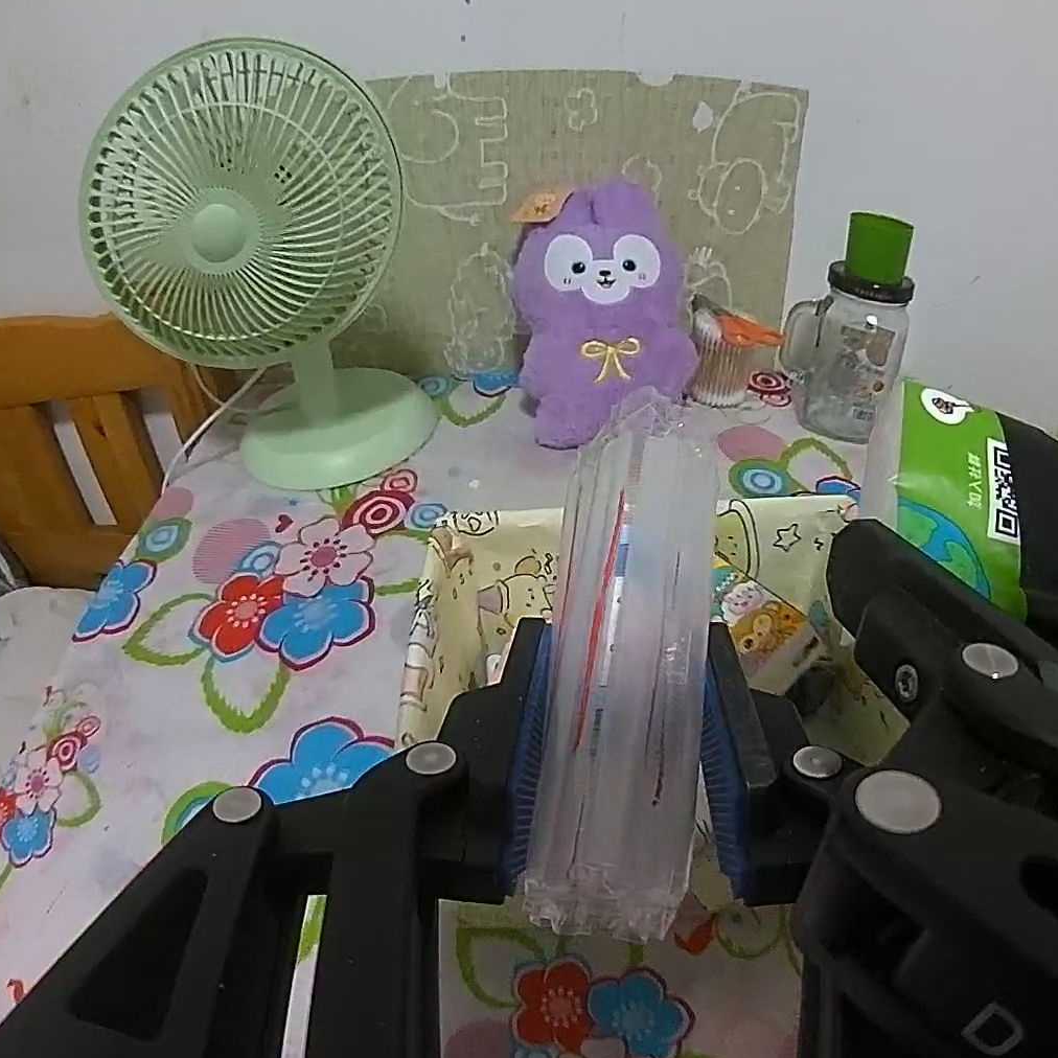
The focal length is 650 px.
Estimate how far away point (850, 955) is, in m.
0.048
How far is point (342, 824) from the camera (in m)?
0.065
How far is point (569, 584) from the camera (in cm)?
10.9
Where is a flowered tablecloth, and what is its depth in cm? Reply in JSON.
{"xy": [224, 578], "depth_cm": 36.3}
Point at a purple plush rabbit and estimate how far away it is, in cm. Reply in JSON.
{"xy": [600, 317], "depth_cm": 47.0}
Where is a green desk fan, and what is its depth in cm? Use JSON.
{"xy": [245, 244], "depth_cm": 30.3}
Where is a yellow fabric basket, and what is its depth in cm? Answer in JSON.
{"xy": [422, 641], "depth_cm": 21.5}
